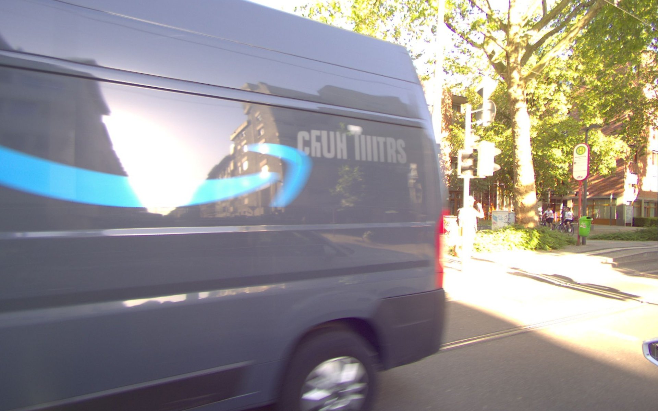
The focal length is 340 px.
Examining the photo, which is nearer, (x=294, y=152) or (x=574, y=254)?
(x=294, y=152)

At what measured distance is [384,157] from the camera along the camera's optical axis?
2245 millimetres

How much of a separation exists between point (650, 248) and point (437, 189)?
43.9 ft

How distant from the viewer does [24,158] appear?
1385 millimetres

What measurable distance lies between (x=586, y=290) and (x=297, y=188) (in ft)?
23.3

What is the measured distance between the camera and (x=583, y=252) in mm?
10475

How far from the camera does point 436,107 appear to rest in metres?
2.58

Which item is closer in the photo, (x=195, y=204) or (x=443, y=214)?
(x=195, y=204)

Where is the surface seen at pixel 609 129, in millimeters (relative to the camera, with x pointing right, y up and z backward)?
(27112, 7399, -32937)

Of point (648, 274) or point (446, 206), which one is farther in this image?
point (648, 274)

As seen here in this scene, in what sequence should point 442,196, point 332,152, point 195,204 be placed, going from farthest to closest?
point 442,196 → point 332,152 → point 195,204

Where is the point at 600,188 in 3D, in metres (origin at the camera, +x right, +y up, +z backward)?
(32.24, 2.23, -40.42)

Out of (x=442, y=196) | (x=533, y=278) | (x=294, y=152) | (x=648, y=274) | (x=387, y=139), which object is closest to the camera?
(x=294, y=152)

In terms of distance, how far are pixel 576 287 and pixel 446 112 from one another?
614 cm

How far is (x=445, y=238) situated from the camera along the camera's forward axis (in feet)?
8.24

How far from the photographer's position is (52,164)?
1431 mm

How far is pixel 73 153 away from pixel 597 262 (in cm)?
1172

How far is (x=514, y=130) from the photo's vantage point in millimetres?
12727

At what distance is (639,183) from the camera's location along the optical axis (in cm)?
4118

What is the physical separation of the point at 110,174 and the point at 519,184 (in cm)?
1365

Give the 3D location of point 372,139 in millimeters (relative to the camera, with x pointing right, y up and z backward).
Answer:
(268, 433, -2222)

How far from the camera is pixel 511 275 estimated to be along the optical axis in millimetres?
7528

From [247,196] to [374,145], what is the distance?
92 cm
